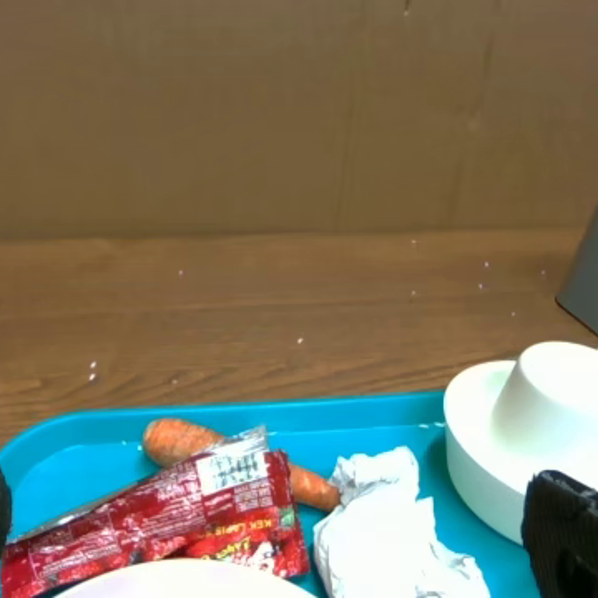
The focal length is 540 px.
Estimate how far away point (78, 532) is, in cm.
23.9
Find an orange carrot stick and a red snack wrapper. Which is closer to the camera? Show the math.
Orange carrot stick: pixel (176, 439), depth ≈ 30.3 cm
Red snack wrapper: pixel (213, 509), depth ≈ 26.5 cm
Depths: 26.5 < 30.3
Closer to the camera: red snack wrapper
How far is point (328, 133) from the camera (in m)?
0.587
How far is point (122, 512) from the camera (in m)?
0.252
